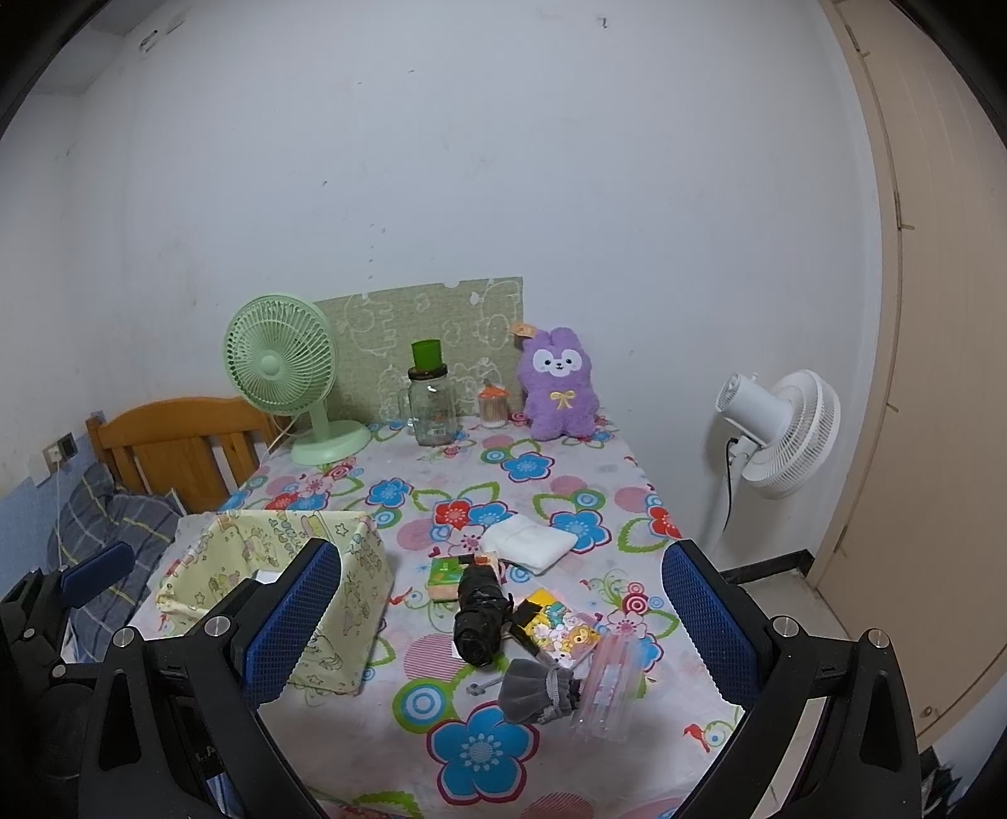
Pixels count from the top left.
- Relative to the camera, where is the grey glove? Axes are x right, y down, z forward; units are millimetres.
= (29, 192, 235)
- in camera coordinates (x right, y down, z forward), what is the position of the white floor fan? use millimetres.
= (577, -14, 622)
- Give the 3D coordinates of the purple plush relative to the camera origin, in millimetres, with the axis convention x right, y down, z forward.
= (97, -115, 690)
